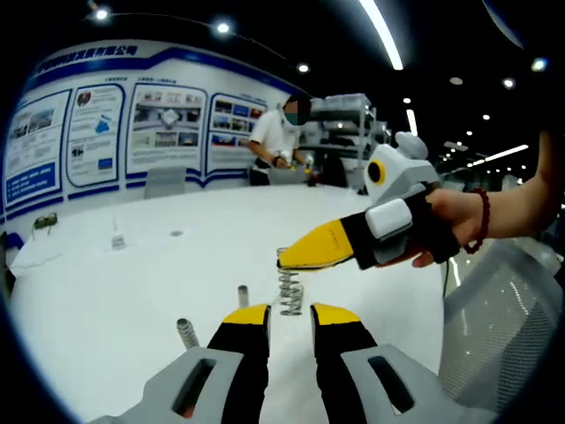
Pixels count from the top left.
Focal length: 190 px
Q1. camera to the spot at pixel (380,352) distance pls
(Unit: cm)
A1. 5 centimetres

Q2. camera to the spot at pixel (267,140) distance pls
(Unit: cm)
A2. 153 centimetres

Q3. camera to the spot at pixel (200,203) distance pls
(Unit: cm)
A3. 78 centimetres

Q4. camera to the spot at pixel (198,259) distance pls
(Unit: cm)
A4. 34 centimetres

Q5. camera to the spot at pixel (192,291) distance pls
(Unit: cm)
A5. 25 centimetres

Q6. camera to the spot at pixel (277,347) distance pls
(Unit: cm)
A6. 17 centimetres

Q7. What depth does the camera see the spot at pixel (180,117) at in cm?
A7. 168 centimetres

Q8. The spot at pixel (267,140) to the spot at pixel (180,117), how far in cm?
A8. 117 centimetres

